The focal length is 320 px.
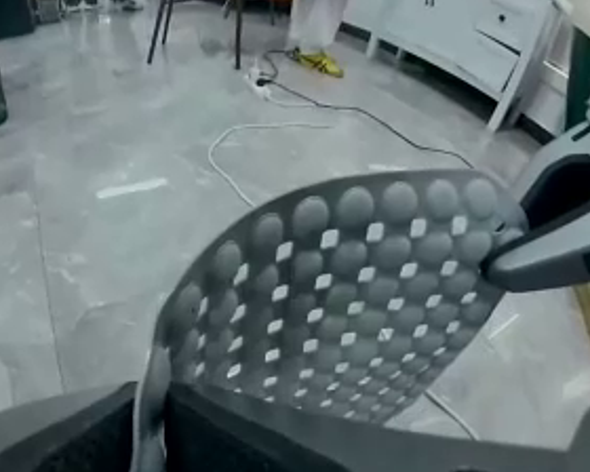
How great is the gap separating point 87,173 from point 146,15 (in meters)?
2.212

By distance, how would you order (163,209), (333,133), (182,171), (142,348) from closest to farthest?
(142,348) < (163,209) < (182,171) < (333,133)

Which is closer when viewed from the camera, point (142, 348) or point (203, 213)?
point (142, 348)

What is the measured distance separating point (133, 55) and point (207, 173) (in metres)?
1.077

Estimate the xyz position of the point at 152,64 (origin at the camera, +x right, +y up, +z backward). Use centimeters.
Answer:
(-61.0, 83.0, -127.9)

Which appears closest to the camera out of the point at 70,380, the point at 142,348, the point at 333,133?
the point at 70,380

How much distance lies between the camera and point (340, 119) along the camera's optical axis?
1248mm

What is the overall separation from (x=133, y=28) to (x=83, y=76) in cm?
99.0

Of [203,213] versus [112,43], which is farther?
[112,43]

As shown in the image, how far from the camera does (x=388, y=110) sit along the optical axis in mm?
1464

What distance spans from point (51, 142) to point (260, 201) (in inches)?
25.49

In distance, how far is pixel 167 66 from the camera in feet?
4.217

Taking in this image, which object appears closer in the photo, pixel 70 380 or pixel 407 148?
pixel 70 380

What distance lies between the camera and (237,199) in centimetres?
76.9

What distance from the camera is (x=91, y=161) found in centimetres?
71.1

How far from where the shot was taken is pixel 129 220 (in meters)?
0.620

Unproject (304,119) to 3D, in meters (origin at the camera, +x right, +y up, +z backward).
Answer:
(0.051, 0.422, -1.168)

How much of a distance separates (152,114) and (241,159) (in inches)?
14.56

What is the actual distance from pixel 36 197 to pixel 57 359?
16.84 inches

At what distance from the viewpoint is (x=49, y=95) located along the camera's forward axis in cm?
90.4

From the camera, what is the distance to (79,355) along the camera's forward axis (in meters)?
0.407

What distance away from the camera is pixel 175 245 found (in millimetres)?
618

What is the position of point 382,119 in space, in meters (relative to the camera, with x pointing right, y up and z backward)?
(0.383, 0.475, -1.368)
